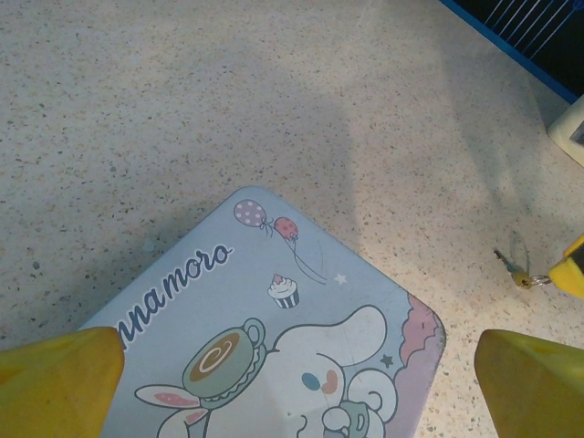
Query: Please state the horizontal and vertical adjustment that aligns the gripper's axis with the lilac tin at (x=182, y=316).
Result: left: 0.046 m, then down: 0.027 m
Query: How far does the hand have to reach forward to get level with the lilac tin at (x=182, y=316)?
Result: 0.041 m
